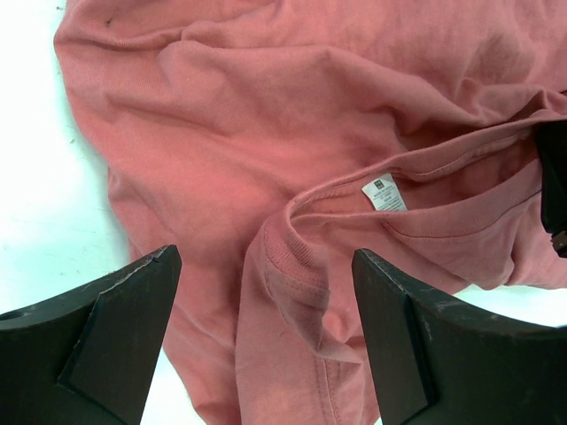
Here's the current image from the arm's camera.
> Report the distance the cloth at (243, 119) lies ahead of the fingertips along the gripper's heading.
8.1 cm
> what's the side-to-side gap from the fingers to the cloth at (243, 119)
left: 1.4 cm
